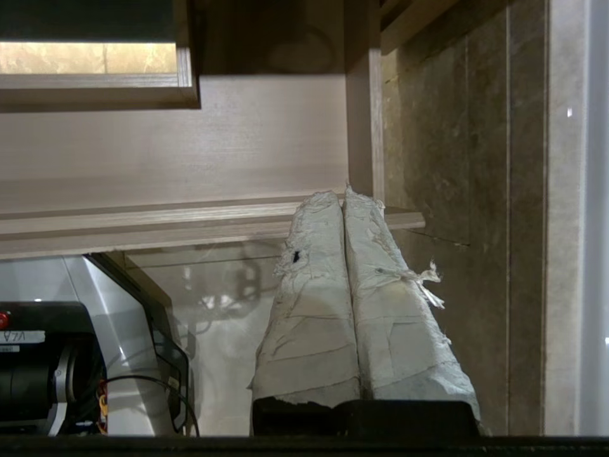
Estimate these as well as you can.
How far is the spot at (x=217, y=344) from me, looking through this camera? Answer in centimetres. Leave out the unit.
94.0

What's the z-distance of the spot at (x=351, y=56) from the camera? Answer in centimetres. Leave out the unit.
63.8

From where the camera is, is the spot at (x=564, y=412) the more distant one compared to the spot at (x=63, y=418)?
No

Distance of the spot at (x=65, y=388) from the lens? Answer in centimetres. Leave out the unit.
65.9

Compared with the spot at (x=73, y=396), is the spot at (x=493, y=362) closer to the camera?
Yes

